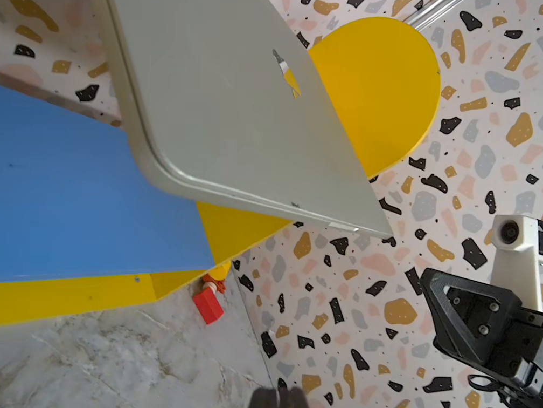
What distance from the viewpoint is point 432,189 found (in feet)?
2.427

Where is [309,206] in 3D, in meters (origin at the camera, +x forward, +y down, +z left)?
(0.171, 0.001, -0.018)

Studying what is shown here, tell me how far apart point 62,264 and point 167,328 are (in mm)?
298

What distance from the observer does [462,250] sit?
70.9 centimetres

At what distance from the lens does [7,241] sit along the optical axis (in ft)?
1.065

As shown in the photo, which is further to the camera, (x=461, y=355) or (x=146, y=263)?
(x=146, y=263)

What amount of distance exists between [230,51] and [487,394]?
2.529 ft

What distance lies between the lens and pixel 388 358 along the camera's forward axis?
753 millimetres

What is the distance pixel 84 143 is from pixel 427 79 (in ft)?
1.365

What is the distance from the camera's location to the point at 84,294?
0.511 metres

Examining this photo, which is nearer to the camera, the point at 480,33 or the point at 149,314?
the point at 149,314

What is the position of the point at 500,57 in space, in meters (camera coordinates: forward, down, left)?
(0.693, -0.267, -0.448)

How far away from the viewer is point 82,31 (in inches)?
19.50

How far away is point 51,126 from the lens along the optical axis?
0.417m

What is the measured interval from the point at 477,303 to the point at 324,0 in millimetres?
490

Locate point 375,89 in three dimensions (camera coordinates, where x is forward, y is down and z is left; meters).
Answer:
(0.452, -0.135, -0.131)

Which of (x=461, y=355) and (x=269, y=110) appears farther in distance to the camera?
(x=461, y=355)

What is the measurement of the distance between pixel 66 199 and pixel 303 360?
629mm

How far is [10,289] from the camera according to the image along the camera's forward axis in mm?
438

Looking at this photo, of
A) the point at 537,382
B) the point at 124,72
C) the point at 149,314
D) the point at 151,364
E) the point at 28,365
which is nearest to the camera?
the point at 124,72

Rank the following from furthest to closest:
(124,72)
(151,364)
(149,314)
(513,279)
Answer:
(149,314), (151,364), (513,279), (124,72)

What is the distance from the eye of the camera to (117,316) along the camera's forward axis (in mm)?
548

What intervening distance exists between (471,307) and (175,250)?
1.166 ft
